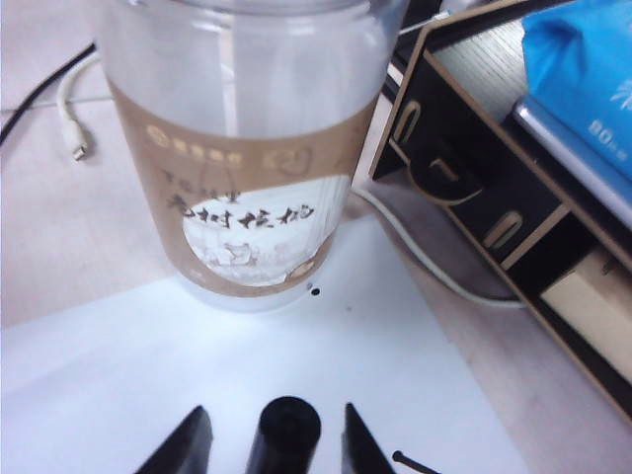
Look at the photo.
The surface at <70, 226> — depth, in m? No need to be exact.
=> 0.27m.
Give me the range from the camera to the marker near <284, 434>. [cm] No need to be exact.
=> 10cm.
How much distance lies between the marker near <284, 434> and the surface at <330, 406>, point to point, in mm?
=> 145mm.
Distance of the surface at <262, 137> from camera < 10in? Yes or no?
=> Yes.
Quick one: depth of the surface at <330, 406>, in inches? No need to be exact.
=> 9in.
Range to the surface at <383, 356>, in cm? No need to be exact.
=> 26cm.
